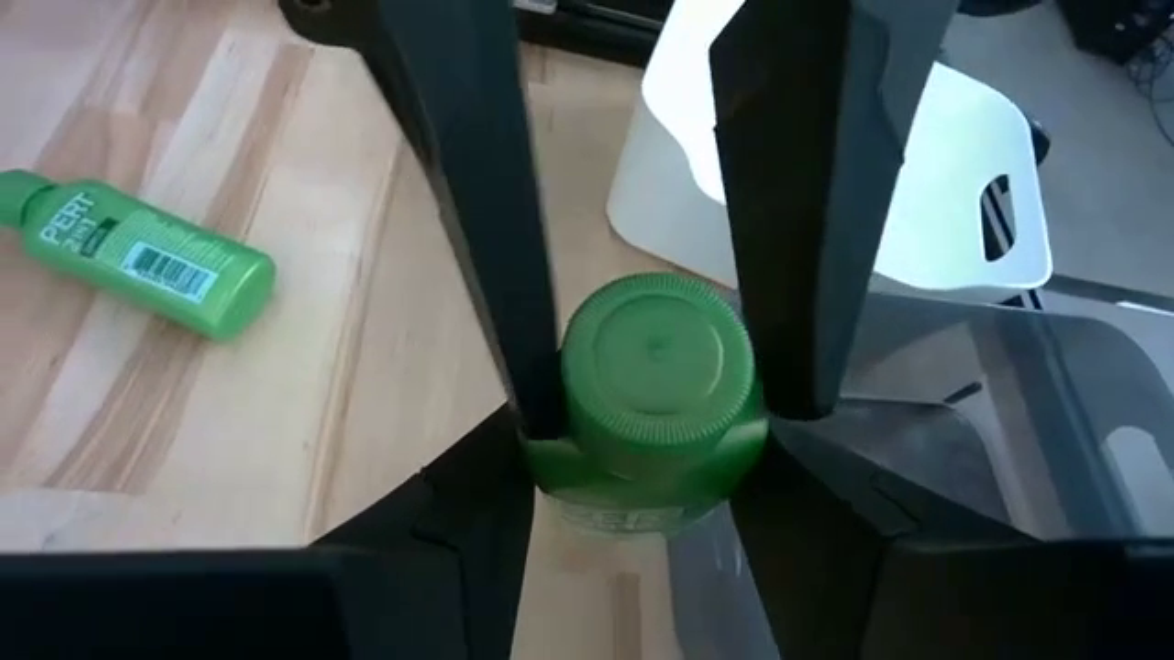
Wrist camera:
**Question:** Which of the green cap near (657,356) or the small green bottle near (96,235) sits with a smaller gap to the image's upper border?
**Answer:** the small green bottle

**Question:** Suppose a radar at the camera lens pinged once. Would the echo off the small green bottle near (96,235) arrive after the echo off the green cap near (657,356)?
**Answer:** yes

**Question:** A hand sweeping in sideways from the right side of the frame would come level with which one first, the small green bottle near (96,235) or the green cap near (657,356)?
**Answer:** the green cap

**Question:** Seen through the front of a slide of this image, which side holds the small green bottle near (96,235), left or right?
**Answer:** left

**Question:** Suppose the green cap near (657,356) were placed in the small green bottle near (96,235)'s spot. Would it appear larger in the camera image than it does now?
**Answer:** no

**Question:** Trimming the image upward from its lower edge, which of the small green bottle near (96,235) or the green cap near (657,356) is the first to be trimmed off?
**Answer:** the green cap

